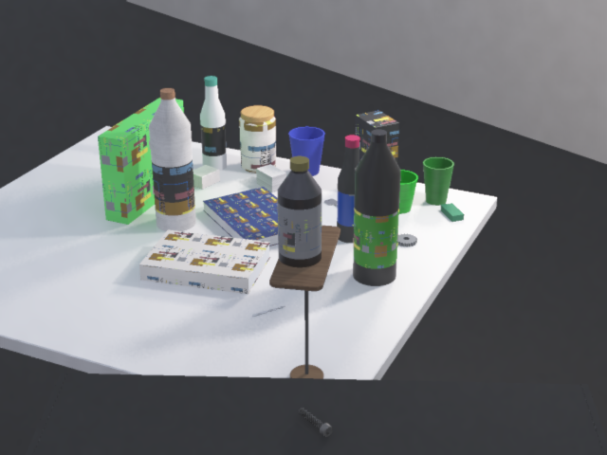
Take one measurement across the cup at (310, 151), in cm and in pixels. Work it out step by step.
Physical span: about 7.1 cm
Opposite edges: (292, 151), (321, 151)
Span in pixels = 321 - 292 = 29 px
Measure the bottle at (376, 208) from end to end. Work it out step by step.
Physical span: about 31.7 cm
Opposite edges: (375, 285), (379, 129)
Span in pixels = sqrt((379 - 375)^2 + (285 - 129)^2) = 156 px
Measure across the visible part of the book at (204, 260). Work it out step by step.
Physical span: about 23.7 cm
Opposite edges: (147, 254), (263, 268)
Span in pixels = sqrt((263 - 147)^2 + (268 - 254)^2) = 117 px
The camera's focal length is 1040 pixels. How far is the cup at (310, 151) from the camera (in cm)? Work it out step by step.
Distance from the camera = focal length * physical span / span in pixels = 1040 * 7.1 / 29 = 254.6 cm
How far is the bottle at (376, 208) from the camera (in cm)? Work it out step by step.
Distance from the camera = focal length * physical span / span in pixels = 1040 * 31.7 / 156 = 211.3 cm
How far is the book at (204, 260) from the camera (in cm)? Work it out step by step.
Distance from the camera = focal length * physical span / span in pixels = 1040 * 23.7 / 117 = 210.7 cm
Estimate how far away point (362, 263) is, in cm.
204.5
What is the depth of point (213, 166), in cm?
255.1
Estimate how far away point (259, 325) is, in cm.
193.2
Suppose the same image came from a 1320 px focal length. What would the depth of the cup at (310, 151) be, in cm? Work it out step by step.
Distance from the camera = focal length * physical span / span in pixels = 1320 * 7.1 / 29 = 323.2 cm
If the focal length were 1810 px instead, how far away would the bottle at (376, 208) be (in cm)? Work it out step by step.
Distance from the camera = focal length * physical span / span in pixels = 1810 * 31.7 / 156 = 367.8 cm
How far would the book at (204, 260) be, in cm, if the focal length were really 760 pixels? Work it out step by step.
Distance from the camera = focal length * physical span / span in pixels = 760 * 23.7 / 117 = 153.9 cm
